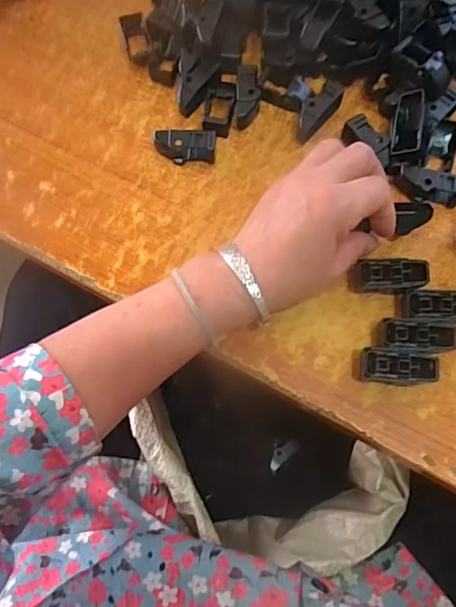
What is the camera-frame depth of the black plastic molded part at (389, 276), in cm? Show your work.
Opposite edges: (349, 276), (429, 276)
Real span parallel to the image plane ≈ 5.9 cm
Apparent span = 429 - 349 = 80 px
Focal length ≈ 490 px
Distance from the camera = focal length × real span / apparent span = 490 × 5.9 / 80 = 36.1 cm
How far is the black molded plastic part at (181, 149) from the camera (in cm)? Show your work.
Opposite edges: (155, 147), (215, 147)
Real span parallel to the image plane ≈ 4.8 cm
Apparent span = 215 - 155 = 60 px
Distance from the camera = focal length × real span / apparent span = 490 × 4.8 / 60 = 39.2 cm
